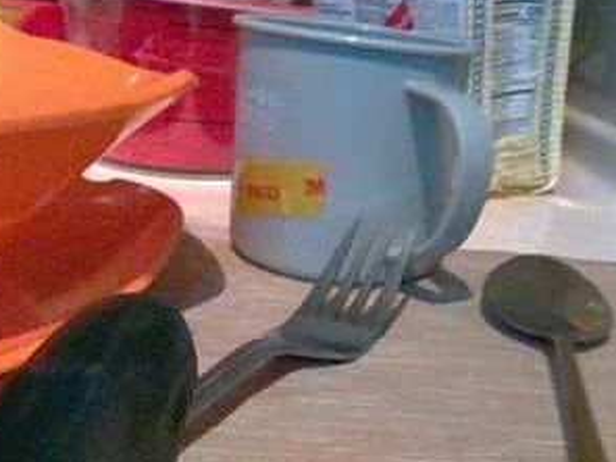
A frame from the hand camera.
<question>Which is the closer of the two, the spot at <583, 117> or the spoon at <589, 460>?
[1] the spot at <583, 117> [2] the spoon at <589, 460></question>
<answer>2</answer>
<question>ok so the spot at <531, 3> and the spot at <146, 346>, which one is further away from the camera in this shot
[1] the spot at <146, 346> [2] the spot at <531, 3></question>
<answer>2</answer>
<question>Give me the range from the camera to the spot at <523, 354>.
[1] 10.7 cm [2] 22.5 cm [3] 47.0 cm</question>
<answer>2</answer>
<question>Can you tell how far the spot at <485, 319> is from the camera?
[1] 44.4 cm [2] 24.8 cm</question>
<answer>2</answer>
<question>how far away is the spot at <552, 352> from the camera in this shot
[1] 22.8 cm [2] 36.7 cm [3] 14.2 cm [4] 8.8 cm</question>
<answer>1</answer>
<question>Say the depth of the spot at <390, 411>.
[1] 28.8 cm [2] 19.0 cm</question>
<answer>2</answer>
<question>Using depth, how far is the spot at <552, 352> from the spoon at <589, 460>?
[1] 3.3 cm [2] 5.8 cm</question>
<answer>2</answer>
